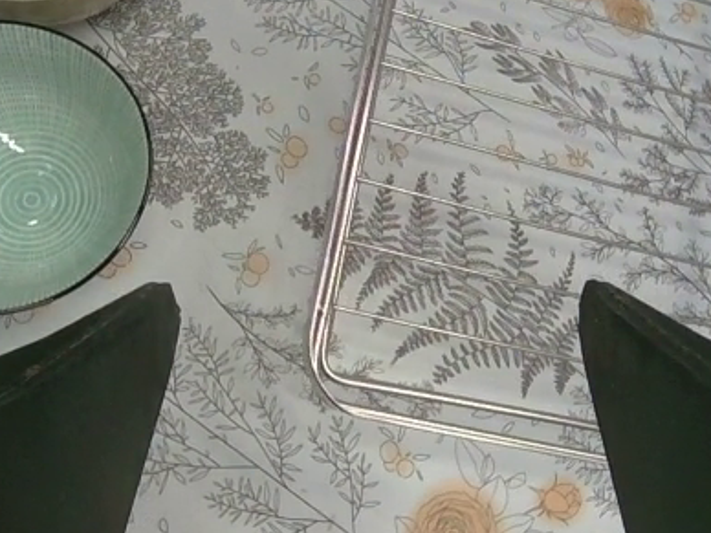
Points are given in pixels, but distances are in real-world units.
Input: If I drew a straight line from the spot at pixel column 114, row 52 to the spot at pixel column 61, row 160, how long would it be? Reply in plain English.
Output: Straight line: 0.063 metres.
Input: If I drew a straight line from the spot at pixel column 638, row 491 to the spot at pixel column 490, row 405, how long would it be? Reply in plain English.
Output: Straight line: 0.232 metres.
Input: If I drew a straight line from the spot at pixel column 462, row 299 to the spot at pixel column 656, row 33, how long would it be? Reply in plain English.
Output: Straight line: 0.200 metres.
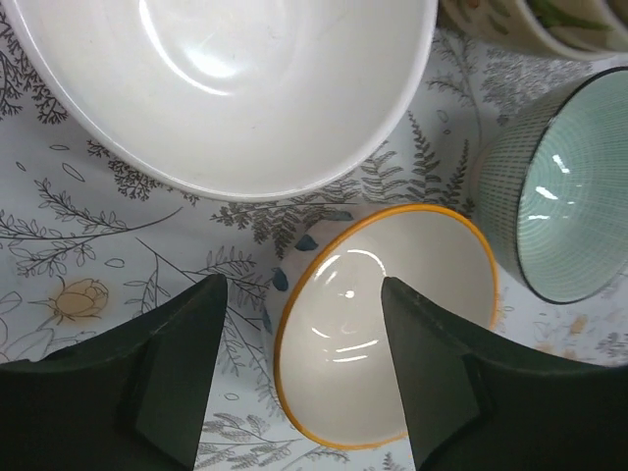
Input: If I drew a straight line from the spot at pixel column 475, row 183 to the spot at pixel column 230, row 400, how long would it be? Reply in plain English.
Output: Straight line: 0.174 metres.
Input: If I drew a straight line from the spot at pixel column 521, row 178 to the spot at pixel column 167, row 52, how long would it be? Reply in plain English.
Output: Straight line: 0.145 metres.
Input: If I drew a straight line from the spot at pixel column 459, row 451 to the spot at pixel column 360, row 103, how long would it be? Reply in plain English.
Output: Straight line: 0.107 metres.
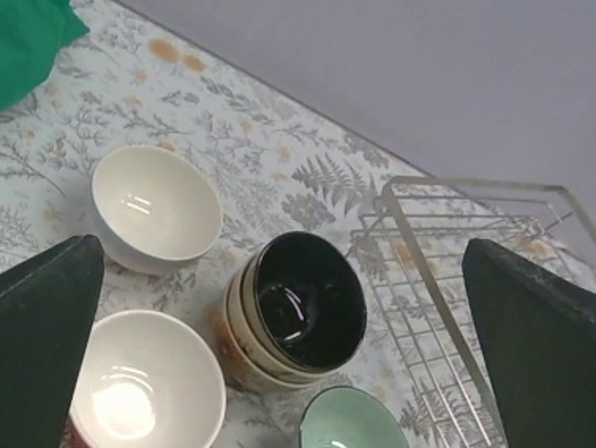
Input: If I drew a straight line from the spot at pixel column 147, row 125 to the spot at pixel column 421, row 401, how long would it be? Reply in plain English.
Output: Straight line: 0.406 metres.
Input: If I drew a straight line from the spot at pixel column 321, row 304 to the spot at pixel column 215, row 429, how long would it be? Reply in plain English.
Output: Straight line: 0.144 metres.
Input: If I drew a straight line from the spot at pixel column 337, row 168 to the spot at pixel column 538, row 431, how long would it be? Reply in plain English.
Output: Straight line: 0.702 metres.
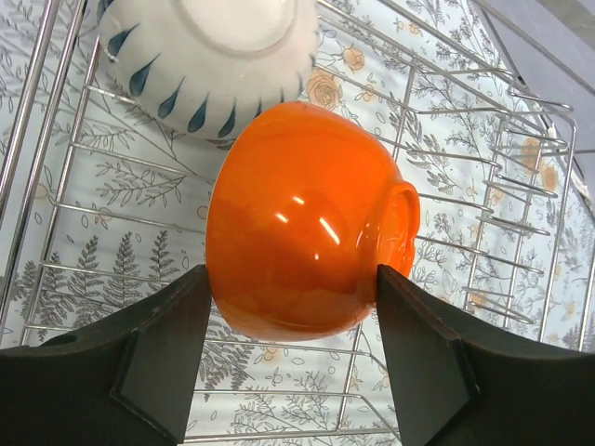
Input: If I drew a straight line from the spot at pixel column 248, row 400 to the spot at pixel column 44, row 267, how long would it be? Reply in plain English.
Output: Straight line: 0.153 metres.
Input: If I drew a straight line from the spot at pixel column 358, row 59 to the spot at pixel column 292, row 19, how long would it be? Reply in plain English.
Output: Straight line: 0.125 metres.
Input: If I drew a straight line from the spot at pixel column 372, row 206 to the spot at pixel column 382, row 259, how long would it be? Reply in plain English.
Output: Straight line: 0.023 metres.
